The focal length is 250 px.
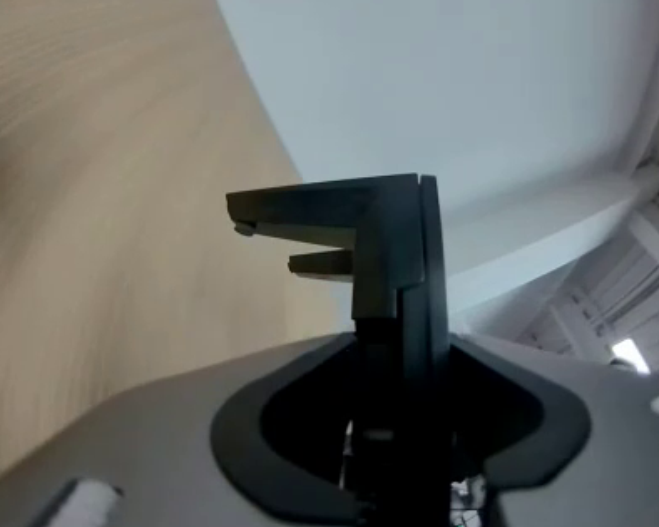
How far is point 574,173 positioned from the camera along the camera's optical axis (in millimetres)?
901

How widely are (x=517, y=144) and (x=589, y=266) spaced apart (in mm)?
1931

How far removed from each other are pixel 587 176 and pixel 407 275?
5.702ft

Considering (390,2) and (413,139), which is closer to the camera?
(390,2)

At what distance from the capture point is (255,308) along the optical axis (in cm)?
42.0

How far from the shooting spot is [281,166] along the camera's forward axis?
715 millimetres

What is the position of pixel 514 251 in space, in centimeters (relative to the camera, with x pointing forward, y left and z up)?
(98.4, -85.9, 2.7)

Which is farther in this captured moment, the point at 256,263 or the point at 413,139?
the point at 413,139

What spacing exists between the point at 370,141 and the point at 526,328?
4.01 meters

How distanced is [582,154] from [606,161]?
0.29 meters

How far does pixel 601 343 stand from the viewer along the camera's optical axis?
165.4cm

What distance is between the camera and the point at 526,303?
2.24 meters

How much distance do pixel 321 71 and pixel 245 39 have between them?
22.2 cm

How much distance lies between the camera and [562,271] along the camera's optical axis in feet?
5.92

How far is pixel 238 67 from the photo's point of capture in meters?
0.50

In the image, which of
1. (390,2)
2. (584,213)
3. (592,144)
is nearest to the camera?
(390,2)

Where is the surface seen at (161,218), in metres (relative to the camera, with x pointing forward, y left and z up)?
(0.267, 0.190, 0.043)

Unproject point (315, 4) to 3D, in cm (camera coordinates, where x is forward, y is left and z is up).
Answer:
(43.1, 7.5, 62.2)

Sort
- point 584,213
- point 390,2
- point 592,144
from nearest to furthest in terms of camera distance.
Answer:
point 390,2, point 592,144, point 584,213

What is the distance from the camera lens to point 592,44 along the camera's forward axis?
37.0cm

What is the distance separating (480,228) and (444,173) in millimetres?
424

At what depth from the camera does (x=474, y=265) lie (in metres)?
1.03

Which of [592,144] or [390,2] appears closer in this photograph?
[390,2]
